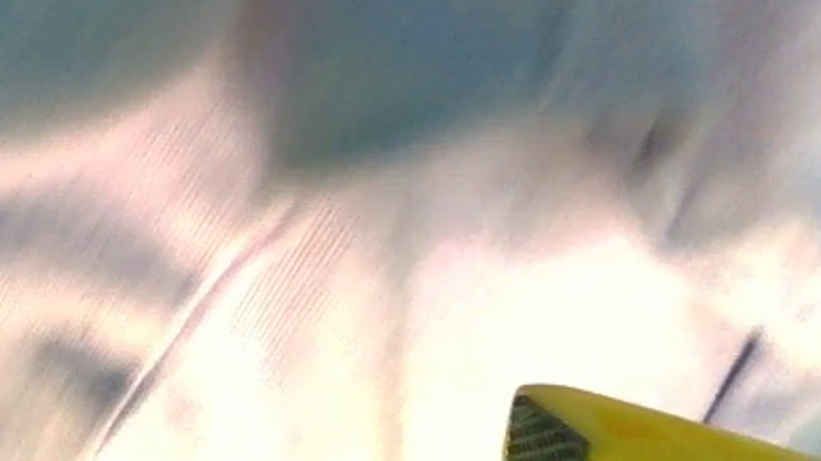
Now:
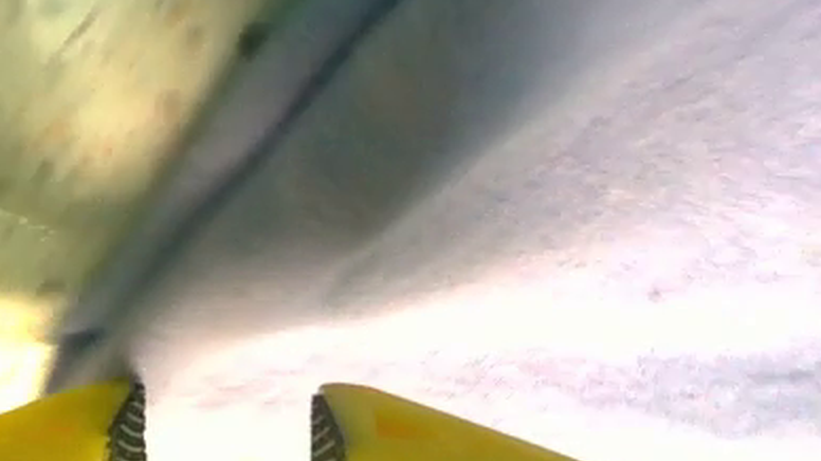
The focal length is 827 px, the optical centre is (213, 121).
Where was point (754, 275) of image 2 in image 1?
out of view
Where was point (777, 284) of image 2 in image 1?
out of view
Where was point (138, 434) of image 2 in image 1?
on the gripper
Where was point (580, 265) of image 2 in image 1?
out of view
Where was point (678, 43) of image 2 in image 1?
out of view
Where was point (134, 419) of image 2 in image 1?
on the gripper
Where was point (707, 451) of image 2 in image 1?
out of view
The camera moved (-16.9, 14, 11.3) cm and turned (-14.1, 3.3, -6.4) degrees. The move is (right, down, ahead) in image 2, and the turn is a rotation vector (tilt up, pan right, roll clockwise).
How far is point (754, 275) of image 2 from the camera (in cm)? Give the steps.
Same point in image 1: out of view, so can't triangulate
Depth ≈ 12.5 cm
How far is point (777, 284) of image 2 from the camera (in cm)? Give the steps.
Same point in image 1: out of view, so can't triangulate
Depth ≈ 12.8 cm
